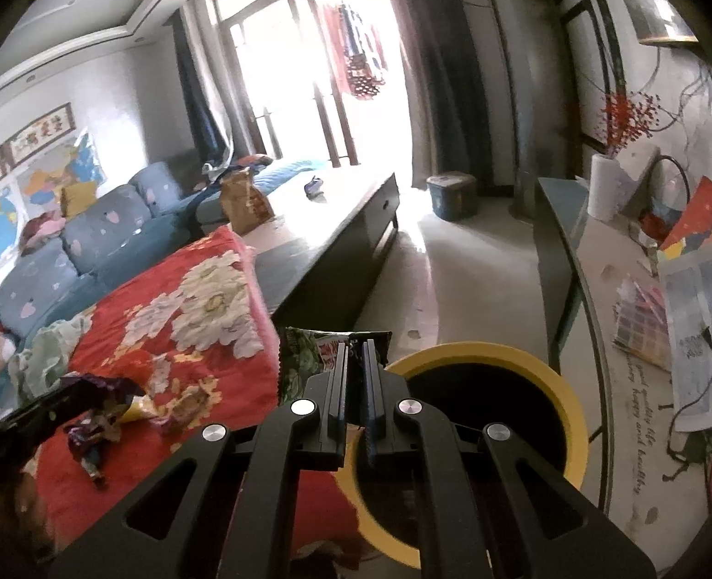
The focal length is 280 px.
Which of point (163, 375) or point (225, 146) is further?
point (225, 146)

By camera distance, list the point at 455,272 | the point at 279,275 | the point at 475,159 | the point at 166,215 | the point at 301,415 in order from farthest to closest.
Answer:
the point at 166,215 > the point at 475,159 > the point at 455,272 > the point at 279,275 > the point at 301,415

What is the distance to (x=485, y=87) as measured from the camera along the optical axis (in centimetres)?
133.4

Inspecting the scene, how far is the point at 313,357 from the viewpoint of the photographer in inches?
5.34

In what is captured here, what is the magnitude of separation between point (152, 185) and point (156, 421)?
2983mm

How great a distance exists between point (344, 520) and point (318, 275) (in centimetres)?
68.6

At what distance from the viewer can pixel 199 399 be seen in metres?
0.266

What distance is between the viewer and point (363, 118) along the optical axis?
7.957 feet

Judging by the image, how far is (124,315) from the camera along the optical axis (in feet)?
1.595

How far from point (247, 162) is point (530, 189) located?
2299 mm

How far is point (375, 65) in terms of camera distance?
2.063 meters

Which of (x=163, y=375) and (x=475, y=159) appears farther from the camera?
(x=475, y=159)

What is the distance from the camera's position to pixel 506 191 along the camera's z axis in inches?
68.23

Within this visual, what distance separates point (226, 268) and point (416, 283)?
95.8 centimetres

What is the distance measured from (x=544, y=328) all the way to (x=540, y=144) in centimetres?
104.4

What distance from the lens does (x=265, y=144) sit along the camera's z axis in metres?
2.513

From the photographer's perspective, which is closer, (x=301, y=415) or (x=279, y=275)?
(x=301, y=415)

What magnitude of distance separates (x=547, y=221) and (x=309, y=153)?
2275mm

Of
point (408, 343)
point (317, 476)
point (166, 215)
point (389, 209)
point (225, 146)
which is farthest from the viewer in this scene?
point (225, 146)

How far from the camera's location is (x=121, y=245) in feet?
6.098

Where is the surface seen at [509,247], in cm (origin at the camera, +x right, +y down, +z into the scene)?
(81.6, -21.9, 134.3)

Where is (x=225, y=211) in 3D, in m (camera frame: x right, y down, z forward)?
(-0.543, -0.327, 1.065)

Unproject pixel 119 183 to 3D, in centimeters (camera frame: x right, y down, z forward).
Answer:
(-251.7, -112.1, 206.4)
